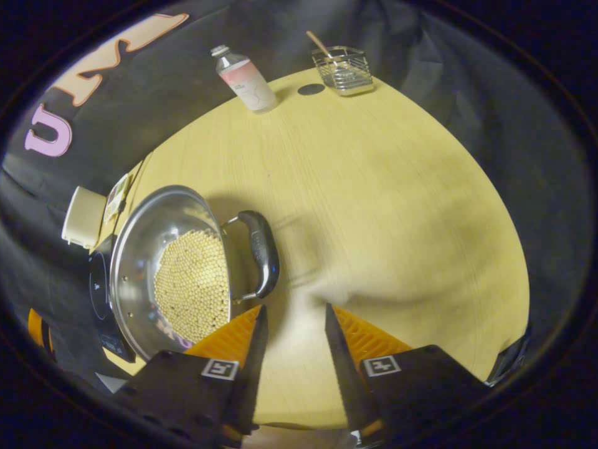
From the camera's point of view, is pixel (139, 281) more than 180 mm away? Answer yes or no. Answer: yes
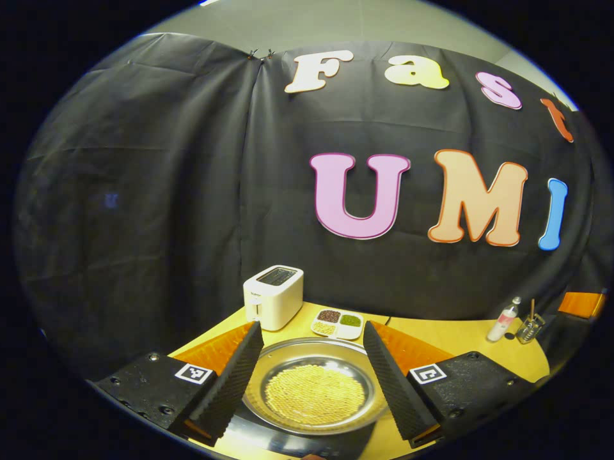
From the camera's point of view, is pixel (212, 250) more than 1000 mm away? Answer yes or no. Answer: no
